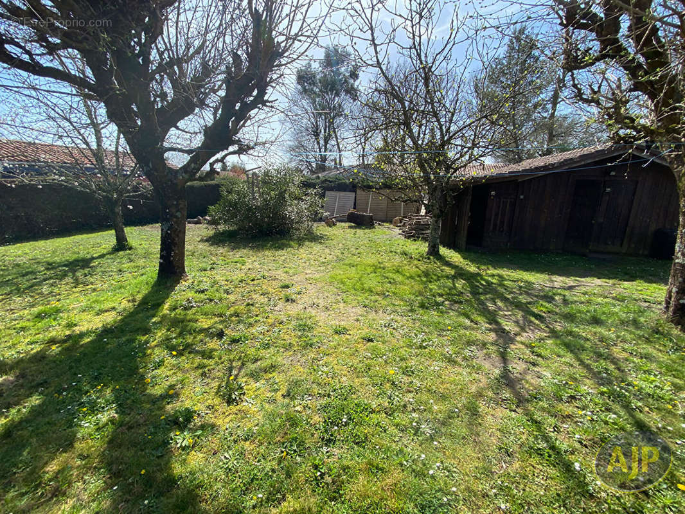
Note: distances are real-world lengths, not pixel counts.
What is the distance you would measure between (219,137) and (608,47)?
5.88 m

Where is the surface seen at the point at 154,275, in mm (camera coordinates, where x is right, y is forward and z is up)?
(-3873, 5516, -391)

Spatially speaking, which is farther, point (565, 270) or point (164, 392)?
point (565, 270)

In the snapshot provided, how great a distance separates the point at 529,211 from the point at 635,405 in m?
8.43

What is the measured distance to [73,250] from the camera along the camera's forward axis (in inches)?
304

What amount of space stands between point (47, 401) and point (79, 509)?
1.37 m

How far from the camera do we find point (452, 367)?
291 cm

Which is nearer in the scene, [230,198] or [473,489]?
[473,489]

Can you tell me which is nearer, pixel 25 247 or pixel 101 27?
pixel 101 27

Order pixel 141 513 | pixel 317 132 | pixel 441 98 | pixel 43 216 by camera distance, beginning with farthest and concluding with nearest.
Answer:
pixel 317 132 > pixel 43 216 > pixel 441 98 > pixel 141 513

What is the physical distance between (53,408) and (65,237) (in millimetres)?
11397

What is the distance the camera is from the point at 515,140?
6.62 meters

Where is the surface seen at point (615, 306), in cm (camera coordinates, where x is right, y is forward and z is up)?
(461, 452, -83)

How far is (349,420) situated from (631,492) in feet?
5.99

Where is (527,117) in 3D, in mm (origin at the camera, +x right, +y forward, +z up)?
(5995, 8656, 4520)

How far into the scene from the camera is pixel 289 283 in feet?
17.9

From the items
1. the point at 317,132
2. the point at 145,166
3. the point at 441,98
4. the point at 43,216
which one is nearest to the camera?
the point at 145,166

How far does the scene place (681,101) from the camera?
11.0 ft

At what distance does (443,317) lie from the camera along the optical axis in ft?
13.6

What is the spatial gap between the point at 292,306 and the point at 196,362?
168 cm

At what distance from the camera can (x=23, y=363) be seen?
288cm

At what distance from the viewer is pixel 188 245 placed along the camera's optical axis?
8766mm

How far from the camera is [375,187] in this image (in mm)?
8430
